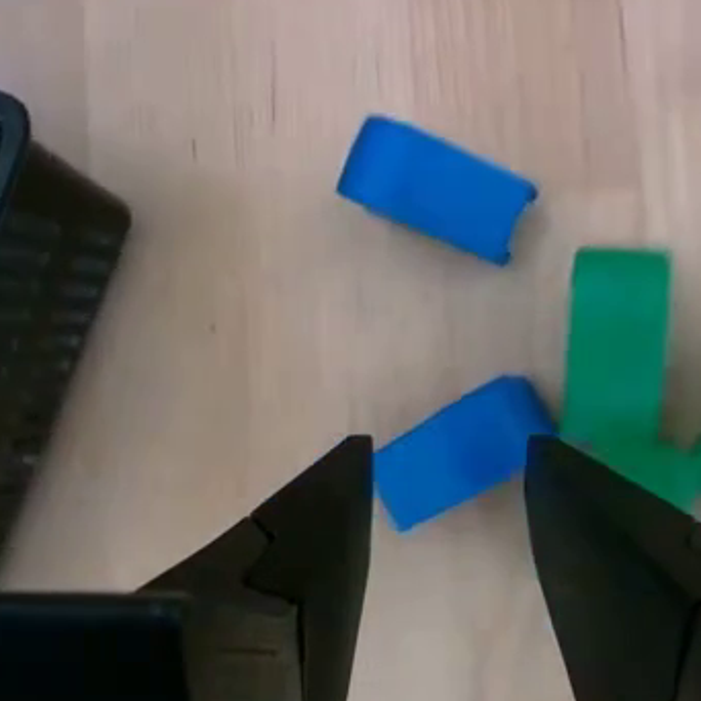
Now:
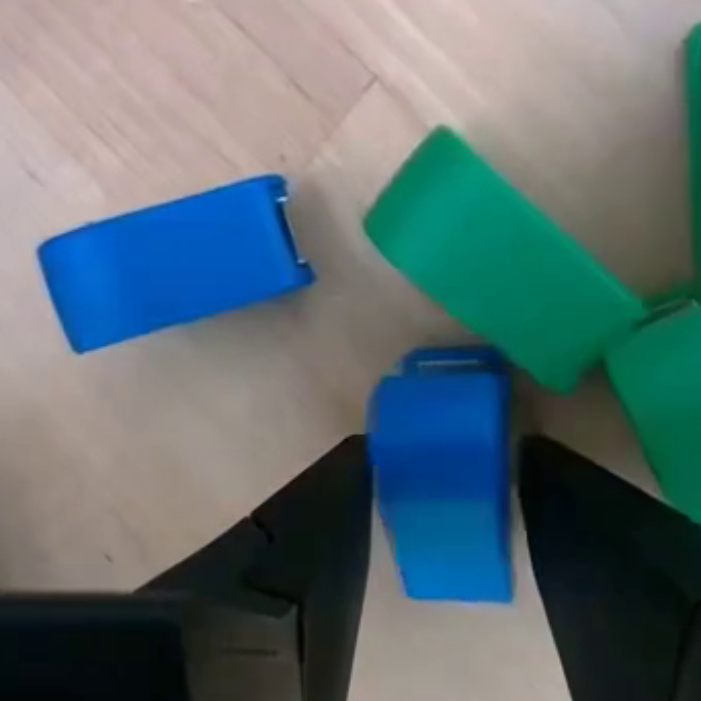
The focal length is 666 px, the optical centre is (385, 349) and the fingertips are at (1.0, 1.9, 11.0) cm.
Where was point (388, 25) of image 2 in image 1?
[670, 157]
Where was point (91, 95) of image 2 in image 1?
[456, 49]
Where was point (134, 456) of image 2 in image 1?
[287, 276]
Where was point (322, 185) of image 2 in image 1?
[552, 215]
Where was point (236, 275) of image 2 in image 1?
[468, 224]
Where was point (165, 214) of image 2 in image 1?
[457, 158]
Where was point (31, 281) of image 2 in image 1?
[321, 122]
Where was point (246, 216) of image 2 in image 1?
[501, 198]
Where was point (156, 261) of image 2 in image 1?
[430, 179]
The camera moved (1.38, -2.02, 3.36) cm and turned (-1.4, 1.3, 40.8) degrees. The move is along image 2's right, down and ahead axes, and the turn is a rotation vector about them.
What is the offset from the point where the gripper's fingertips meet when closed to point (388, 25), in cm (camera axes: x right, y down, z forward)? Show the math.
In image 1: (670, 157)
Lens distortion: small
Corrected for the turn = (670, 157) rotated by (1.4, -1.3, -40.8) degrees = (456, 6)
Parallax in x = 456 - 388 = 68 px
Pixels from centre = 456 - 385 = 71 px
Depth = (focal length * move right - pixels from centre * move ahead) / parallax = (666 * 1.38 - 71 * 3.36) / 68 = (919.08 - 238.56) / 68 = 680.52 / 68 = 10.0 cm
Right of the camera = (x - centre x) * depth / focal length = (388 - 385) * 10.0 / 666 = 0.0 cm
Down from the camera = (y - centre y) * depth / focal length = (25 - 349) * 10.0 / 666 = -4.9 cm
From the fingertips = (right, down, depth) - fingertips = (0.0, -4.9, 10.0) - (1.0, 1.9, 11.0) = (-1.0, -6.8, -1.0) cm
Would closing now pinch that exact spot? no
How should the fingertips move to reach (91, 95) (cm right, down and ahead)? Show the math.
In image 1: (456, 49)
Lens distortion: small
Corrected for the turn = (456, 49) rotated by (1.4, -1.3, -40.8) degrees = (221, 62)
Parallax in x = 221 - 91 = 130 px
Pixels from centre = 221 - 385 = -164 px
Depth = (focal length * move right - pixels from centre * move ahead) / parallax = (666 * 1.38 - (-164) * 3.36) / 130 = (919.08 - (-551.04)) / 130 = 1470.12 / 130 = 11.3 cm
Right of the camera = (x - centre x) * depth / focal length = (91 - 385) * 11.3 / 666 = -5.0 cm
Down from the camera = (y - centre y) * depth / focal length = (95 - 349) * 11.3 / 666 = -4.3 cm
From the fingertips = (right, down, depth) - fingertips = (-5.0, -4.3, 11.3) - (1.0, 1.9, 11.0) = (-6.0, -6.2, 0.3) cm
Would closing now pinch that exact spot? no
